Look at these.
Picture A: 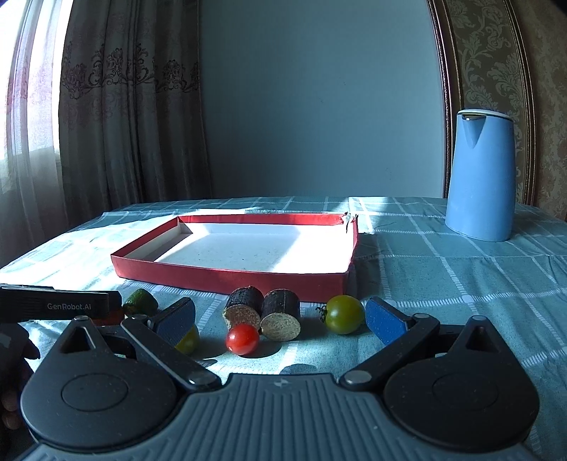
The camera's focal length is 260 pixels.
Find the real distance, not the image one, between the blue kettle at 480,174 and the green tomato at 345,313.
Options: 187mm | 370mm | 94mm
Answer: 370mm
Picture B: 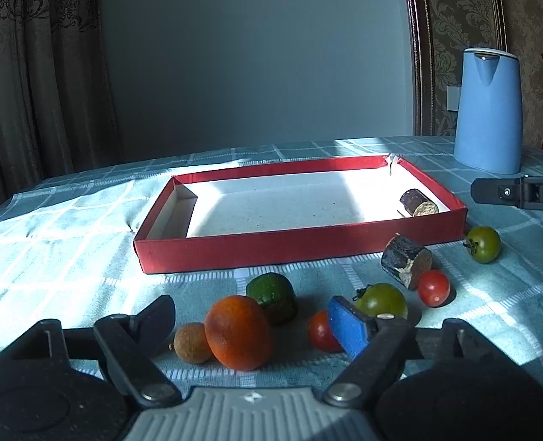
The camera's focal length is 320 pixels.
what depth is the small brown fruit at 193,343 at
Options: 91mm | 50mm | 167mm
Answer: 167mm
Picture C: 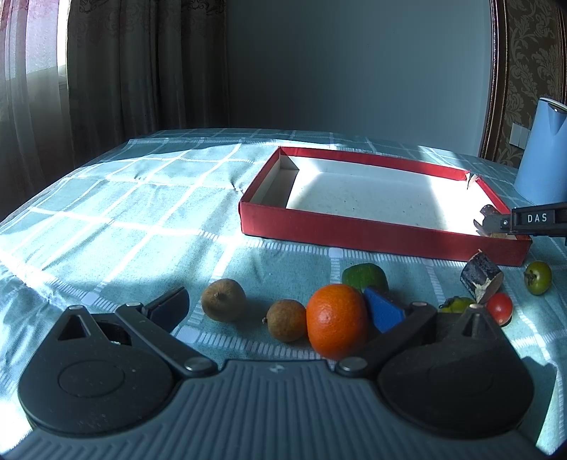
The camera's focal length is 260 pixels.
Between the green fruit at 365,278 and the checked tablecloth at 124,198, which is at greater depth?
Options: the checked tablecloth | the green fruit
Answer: the checked tablecloth
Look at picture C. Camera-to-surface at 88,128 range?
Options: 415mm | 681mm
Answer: 681mm
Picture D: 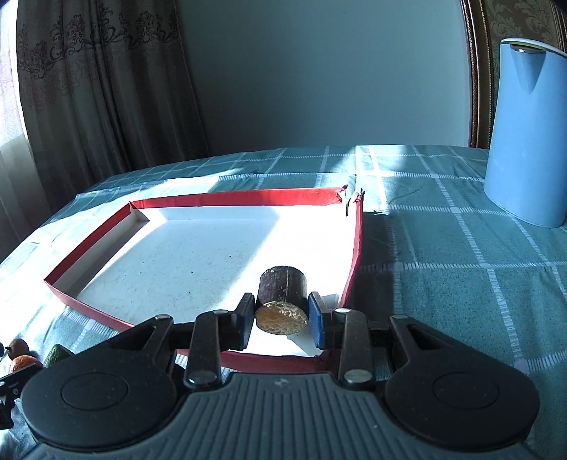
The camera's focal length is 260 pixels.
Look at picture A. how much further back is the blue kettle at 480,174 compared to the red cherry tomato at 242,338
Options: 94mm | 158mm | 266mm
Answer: 158mm
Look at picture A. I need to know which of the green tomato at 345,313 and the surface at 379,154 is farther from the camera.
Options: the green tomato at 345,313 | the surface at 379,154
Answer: the surface at 379,154
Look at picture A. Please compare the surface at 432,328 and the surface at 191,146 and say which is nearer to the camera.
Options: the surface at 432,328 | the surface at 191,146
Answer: the surface at 432,328
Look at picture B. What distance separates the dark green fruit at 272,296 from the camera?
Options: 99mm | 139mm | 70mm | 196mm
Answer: 196mm
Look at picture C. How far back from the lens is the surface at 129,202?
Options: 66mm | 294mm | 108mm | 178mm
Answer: 294mm
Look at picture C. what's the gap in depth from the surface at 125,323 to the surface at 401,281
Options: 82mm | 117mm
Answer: 117mm
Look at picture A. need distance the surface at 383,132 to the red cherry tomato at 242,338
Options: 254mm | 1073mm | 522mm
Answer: 1073mm
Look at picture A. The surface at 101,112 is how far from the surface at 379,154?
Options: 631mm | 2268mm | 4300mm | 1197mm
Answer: 1197mm
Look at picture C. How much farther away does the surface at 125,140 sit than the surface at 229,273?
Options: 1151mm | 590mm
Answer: 590mm
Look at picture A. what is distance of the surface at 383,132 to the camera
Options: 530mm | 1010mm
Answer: 1010mm
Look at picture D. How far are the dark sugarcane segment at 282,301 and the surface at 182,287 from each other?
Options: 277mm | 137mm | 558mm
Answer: 137mm
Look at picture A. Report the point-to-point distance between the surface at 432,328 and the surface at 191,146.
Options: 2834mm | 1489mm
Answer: 1489mm
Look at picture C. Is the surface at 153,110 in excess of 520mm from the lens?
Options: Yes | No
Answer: Yes
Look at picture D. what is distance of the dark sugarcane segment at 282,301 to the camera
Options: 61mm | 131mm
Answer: 131mm
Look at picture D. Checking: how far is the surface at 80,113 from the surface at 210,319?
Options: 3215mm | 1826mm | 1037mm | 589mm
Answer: 1037mm
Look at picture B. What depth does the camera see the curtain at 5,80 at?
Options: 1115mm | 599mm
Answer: 599mm
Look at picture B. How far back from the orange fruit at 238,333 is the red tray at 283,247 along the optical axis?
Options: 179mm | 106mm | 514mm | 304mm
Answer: 106mm
